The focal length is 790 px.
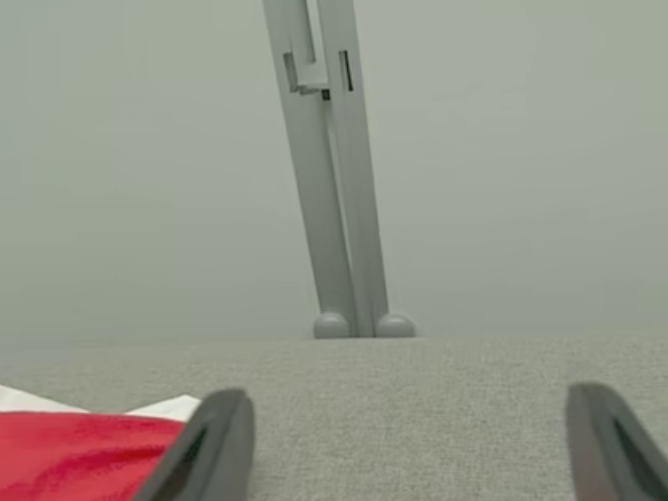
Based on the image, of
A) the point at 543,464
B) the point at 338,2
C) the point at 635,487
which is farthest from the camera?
the point at 338,2

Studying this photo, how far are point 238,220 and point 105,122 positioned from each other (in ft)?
0.519

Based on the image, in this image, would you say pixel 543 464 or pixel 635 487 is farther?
pixel 543 464

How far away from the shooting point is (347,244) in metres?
0.802

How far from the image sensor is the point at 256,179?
31.40 inches

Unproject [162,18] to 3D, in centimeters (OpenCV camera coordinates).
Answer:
(-15.1, -20.7, 75.8)

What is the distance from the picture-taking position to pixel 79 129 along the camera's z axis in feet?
2.682

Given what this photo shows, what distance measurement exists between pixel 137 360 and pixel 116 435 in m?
0.191

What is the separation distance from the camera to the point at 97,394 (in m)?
0.484

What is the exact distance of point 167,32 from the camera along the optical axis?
76.4 cm

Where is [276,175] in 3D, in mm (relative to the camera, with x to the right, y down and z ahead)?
(-52, -71, 793)

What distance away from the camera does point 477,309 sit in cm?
79.0

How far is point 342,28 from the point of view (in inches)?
28.36

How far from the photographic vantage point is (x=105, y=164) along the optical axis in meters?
0.827

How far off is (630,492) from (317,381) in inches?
15.05

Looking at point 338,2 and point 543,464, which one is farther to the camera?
point 338,2

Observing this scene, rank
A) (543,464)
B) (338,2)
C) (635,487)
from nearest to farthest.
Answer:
(635,487), (543,464), (338,2)

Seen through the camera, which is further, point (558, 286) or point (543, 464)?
point (558, 286)

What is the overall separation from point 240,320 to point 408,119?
0.940 ft

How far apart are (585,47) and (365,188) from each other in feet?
0.757

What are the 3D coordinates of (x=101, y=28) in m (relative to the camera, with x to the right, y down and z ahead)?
(-0.211, -0.202, 0.774)

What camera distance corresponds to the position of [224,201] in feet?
2.673

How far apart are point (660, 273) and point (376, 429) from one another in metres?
0.446
